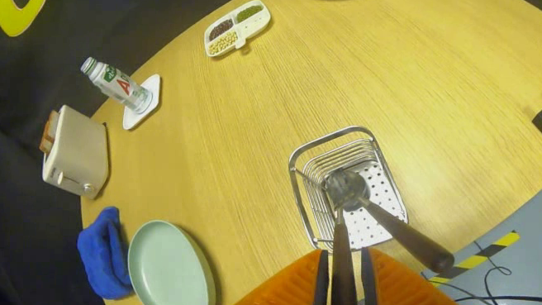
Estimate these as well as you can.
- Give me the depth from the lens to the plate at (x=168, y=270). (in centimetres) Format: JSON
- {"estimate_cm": 37.1}
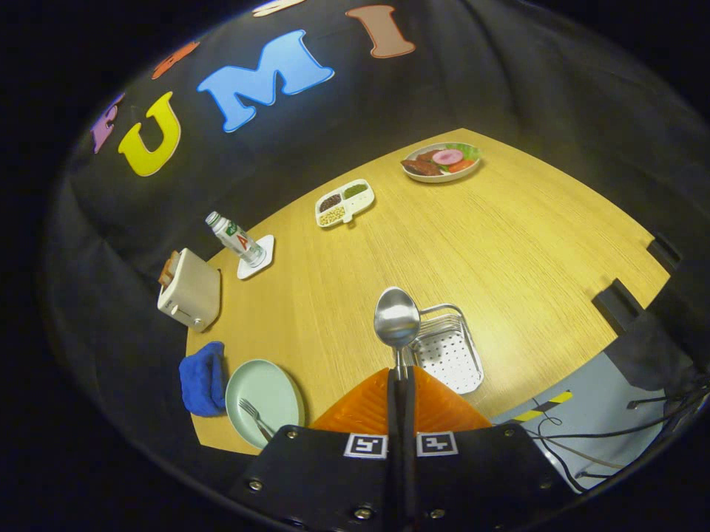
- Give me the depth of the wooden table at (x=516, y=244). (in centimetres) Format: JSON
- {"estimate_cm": 31.8}
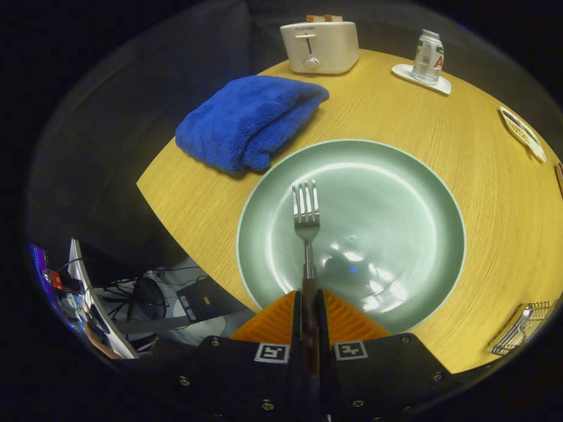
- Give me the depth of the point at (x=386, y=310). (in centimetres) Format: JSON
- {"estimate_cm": 12.2}
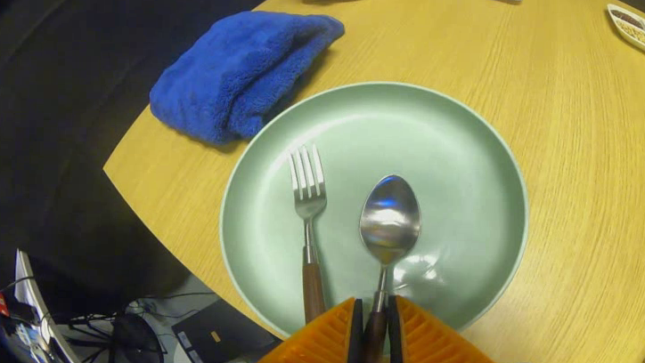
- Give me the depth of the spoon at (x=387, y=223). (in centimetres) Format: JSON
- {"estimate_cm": 17.3}
